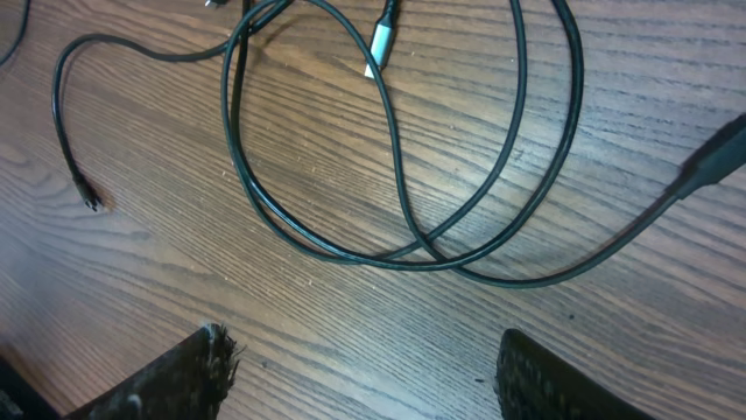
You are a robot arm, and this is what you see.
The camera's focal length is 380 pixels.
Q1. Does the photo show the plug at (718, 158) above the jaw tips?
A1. Yes.

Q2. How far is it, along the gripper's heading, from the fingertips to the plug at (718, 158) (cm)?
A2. The approach-axis offset between the TCP and the plug at (718, 158) is 8 cm.

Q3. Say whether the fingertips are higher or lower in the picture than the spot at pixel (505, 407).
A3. The fingertips are higher in the picture.

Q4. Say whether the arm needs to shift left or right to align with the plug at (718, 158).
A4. The side of the gripper that the plug at (718, 158) is on is the right.

